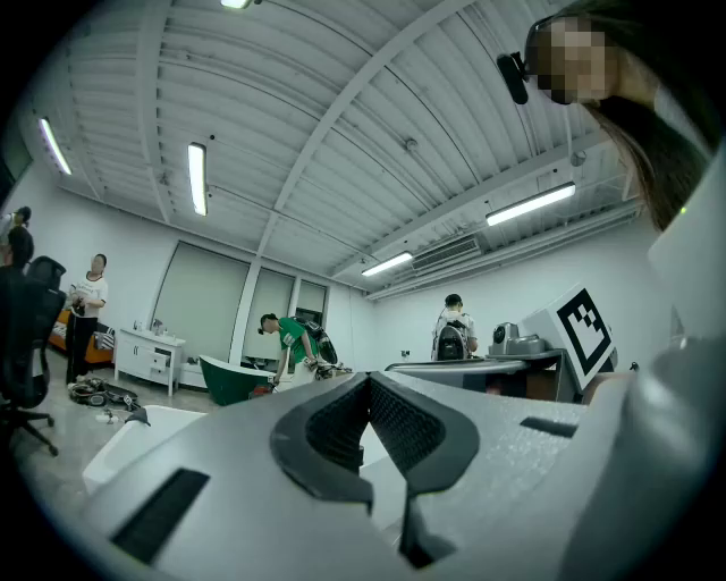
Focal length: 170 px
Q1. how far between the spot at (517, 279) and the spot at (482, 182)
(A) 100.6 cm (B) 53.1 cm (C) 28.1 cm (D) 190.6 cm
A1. (D)

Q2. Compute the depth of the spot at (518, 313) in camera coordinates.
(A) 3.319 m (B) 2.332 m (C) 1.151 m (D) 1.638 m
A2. (B)

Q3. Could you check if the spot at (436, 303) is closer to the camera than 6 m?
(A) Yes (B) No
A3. (A)

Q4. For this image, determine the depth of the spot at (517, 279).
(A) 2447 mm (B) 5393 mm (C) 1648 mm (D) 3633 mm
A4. (A)

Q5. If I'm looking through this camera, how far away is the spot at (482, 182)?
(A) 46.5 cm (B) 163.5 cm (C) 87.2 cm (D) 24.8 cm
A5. (B)

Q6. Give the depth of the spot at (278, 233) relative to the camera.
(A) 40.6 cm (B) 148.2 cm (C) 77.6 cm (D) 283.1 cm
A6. (D)

